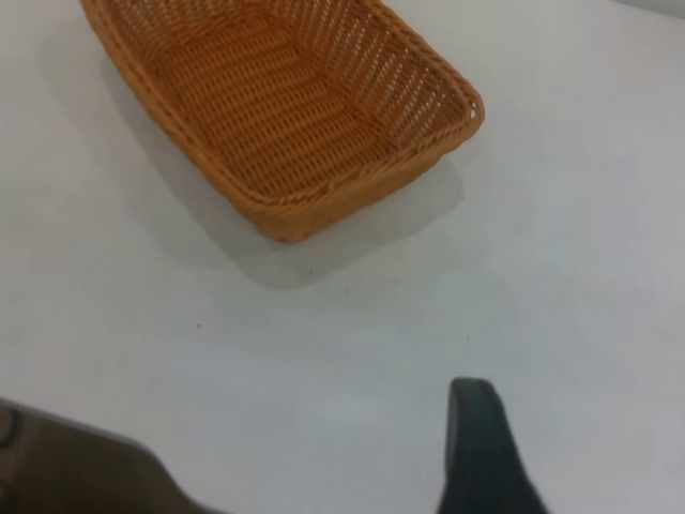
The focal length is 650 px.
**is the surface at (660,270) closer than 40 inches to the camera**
yes

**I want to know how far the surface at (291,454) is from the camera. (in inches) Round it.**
16 inches

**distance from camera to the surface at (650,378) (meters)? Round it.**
0.47 meters

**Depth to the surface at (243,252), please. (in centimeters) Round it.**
49 centimeters

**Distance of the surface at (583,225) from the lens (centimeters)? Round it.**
53 centimeters

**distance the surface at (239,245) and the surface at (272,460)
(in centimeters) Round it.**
16 centimeters

